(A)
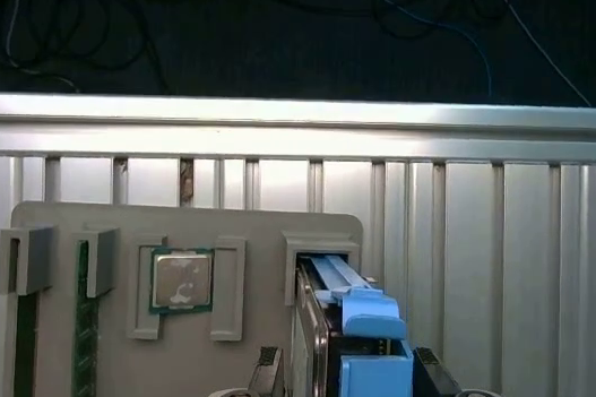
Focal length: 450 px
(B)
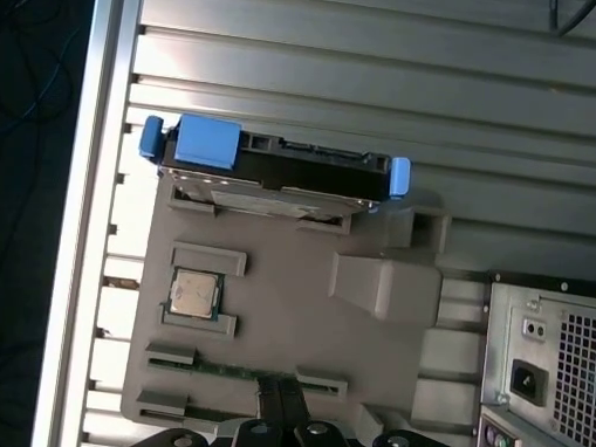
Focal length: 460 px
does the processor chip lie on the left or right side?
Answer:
Left.
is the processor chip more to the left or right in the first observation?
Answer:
Left.
